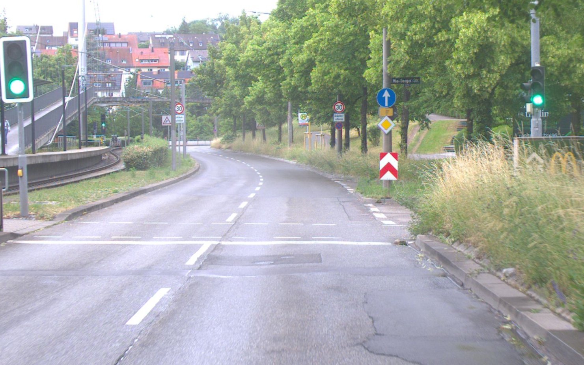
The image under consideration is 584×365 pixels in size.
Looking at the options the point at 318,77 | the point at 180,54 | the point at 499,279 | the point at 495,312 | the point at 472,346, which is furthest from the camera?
the point at 318,77

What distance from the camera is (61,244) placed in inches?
873

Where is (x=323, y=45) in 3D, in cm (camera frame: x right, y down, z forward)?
(140, -599, 5917)

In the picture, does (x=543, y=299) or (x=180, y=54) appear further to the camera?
(x=180, y=54)

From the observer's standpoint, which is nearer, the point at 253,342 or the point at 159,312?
the point at 253,342

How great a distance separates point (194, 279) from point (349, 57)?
43.4m

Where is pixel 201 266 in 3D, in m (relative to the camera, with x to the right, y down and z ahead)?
(-1.22, 1.12, 18.21)

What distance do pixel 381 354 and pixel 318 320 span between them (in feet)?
6.68

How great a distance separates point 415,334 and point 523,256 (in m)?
1.63

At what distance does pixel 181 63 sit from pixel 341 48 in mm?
8164

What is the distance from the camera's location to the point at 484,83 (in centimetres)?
3613

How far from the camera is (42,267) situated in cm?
1817

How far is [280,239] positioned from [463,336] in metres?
12.5

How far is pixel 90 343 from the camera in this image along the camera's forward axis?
35.9 feet

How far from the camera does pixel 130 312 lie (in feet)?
42.4

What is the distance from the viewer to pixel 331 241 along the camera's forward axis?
23384mm

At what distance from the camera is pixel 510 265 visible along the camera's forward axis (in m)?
14.8

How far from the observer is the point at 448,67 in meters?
41.1

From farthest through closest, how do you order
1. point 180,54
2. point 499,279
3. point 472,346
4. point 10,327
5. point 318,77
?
point 318,77 → point 180,54 → point 499,279 → point 10,327 → point 472,346

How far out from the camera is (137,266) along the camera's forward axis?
18268mm

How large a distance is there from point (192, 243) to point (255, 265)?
3.78 m

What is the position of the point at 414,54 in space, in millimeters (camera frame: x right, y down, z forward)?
(3422, -3559, 37619)

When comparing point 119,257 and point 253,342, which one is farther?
point 119,257
